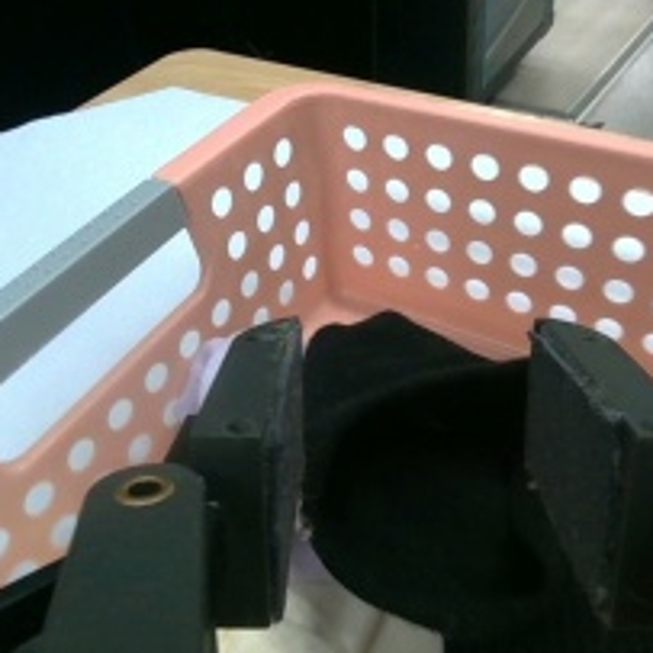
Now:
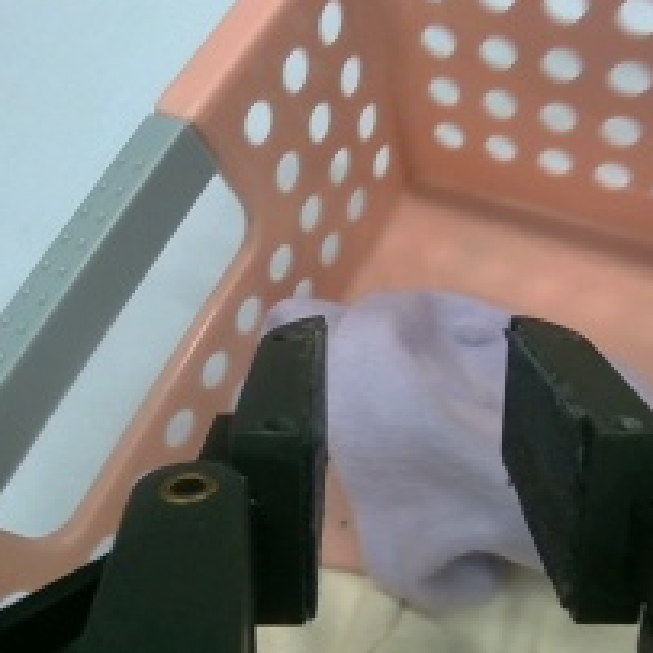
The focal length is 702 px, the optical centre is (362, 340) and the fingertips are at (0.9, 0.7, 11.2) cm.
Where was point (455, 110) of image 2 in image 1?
[367, 234]
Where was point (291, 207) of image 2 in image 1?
[236, 273]
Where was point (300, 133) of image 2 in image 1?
[251, 220]
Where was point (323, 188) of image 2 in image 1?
[262, 268]
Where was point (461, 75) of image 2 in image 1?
[373, 206]
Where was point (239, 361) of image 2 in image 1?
[177, 378]
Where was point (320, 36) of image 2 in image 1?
[274, 159]
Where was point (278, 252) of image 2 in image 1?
[220, 303]
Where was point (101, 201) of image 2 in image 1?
[103, 219]
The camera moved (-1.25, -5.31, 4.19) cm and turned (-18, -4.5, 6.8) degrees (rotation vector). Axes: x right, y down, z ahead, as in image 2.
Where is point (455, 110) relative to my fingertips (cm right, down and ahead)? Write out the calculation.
Same point in image 1: (367, 234)
Lens distortion: small
Corrected for the turn = (367, 234) rotated by (18, 4.5, -6.8) degrees = (398, -15)
Parallax in y = -15 - 110 = -125 px
Pixels from centre = -15 - 340 = -355 px
Depth = (focal length * move down - pixels from centre * move ahead) / parallax = (702 * (-5.31) - (-355) * 4.19) / (-125) = (-3727.62 - (-1487.45)) / (-125) = -2240.17 / (-125) = 17.9 cm
Right of the camera = (x - centre x) * depth / focal length = (455 - 362) * 17.9 / 702 = 2.4 cm
Down from the camera = (y - centre y) * depth / focal length = (110 - 340) * 17.9 / 702 = -5.9 cm
From the fingertips = (right, down, depth) - fingertips = (2.4, -5.9, 17.9) - (0.9, 0.7, 11.2) = (1.5, -6.6, 6.7) cm
Between the fingers? no
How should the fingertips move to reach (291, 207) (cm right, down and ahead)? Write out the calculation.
Same point in image 1: (236, 273)
Lens distortion: small
Corrected for the turn = (236, 273) rotated by (18, 4.5, -6.8) degrees = (263, 52)
Parallax in y = 52 - 207 = -155 px
Pixels from centre = 52 - 340 = -288 px
Depth = (focal length * move down - pixels from centre * move ahead) / parallax = (702 * (-5.31) - (-288) * 4.19) / (-155) = (-3727.62 - (-1206.72)) / (-155) = -2520.9 / (-155) = 16.3 cm
Right of the camera = (x - centre x) * depth / focal length = (291 - 362) * 16.3 / 702 = -1.6 cm
Down from the camera = (y - centre y) * depth / focal length = (207 - 340) * 16.3 / 702 = -3.1 cm
From the fingertips = (right, down, depth) - fingertips = (-1.6, -3.1, 16.3) - (0.9, 0.7, 11.2) = (-2.5, -3.8, 5.1) cm
Between the fingers? no
